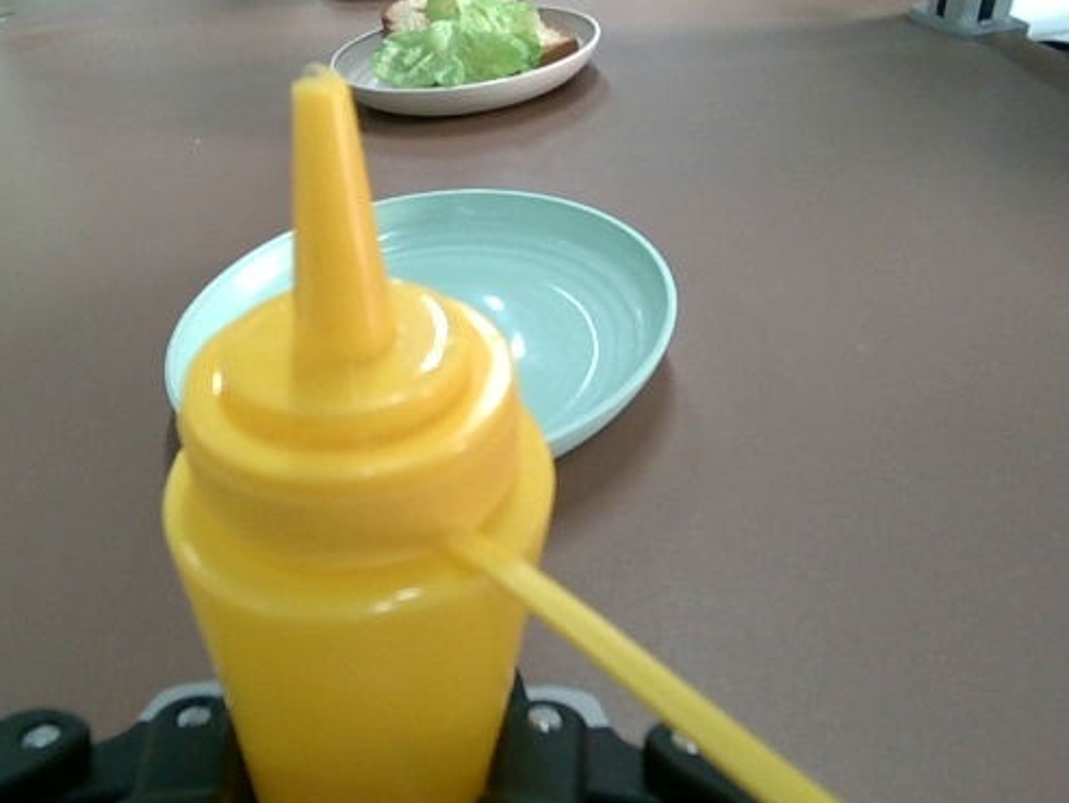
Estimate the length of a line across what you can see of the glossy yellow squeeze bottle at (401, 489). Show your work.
Physical size ≈ 3.7 cm
Opposite edges: (181, 439), (547, 522)
Size in the image = √((547 - 181)² + (522 - 439)²) = 375 px
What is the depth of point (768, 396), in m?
0.301
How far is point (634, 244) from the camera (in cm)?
35.2
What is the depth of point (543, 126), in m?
0.536
